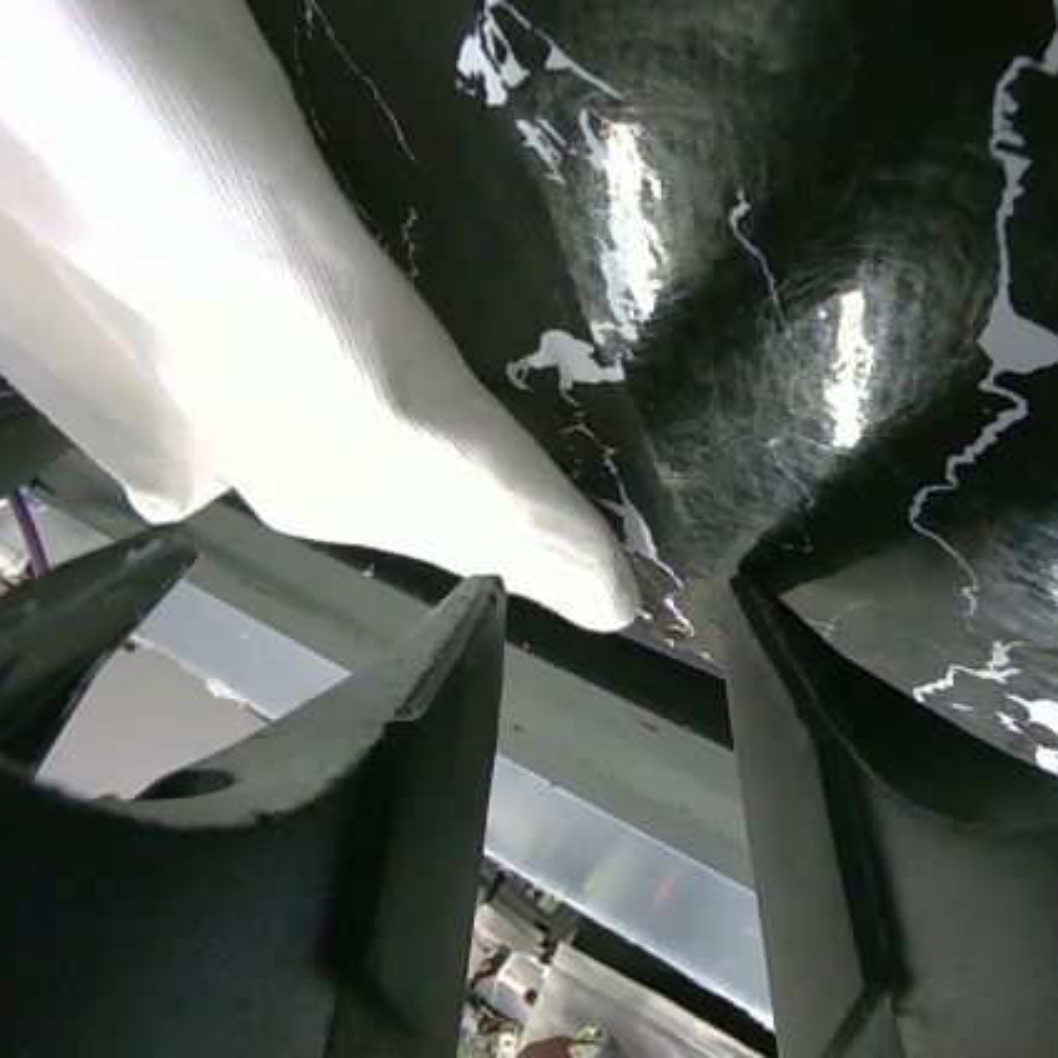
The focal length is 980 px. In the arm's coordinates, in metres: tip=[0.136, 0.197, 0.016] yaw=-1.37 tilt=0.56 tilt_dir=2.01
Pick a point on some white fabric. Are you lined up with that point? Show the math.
White fabric: at (61, 135)
Going straight down, the gripper lands at: (649, 541)
Gap right in the image ≈ -0.071 m
Gap up in the image ≈ 0.062 m
Image right, in the arm's axes = (cos(yaw), sin(yaw)) = (cos(-1.37), sin(-1.37)) = (0.199, -0.980)
Image up, in the arm's axes = (-sin(yaw), cos(yaw)) = (0.980, 0.199)
Move = gap right × image right + gap up × image up = -0.071 × (0.199, -0.980) + 0.062 × (0.980, 0.199) = (0.047, 0.082) m
Goal = tip + move = (0.136, 0.197) + (0.047, 0.082) = (0.183, 0.279) m
Distance to move = √(0.047² + 0.082²) = 0.095 m
Lined up (within 0.02 m)? 0.095 ≥ 0.02, so no
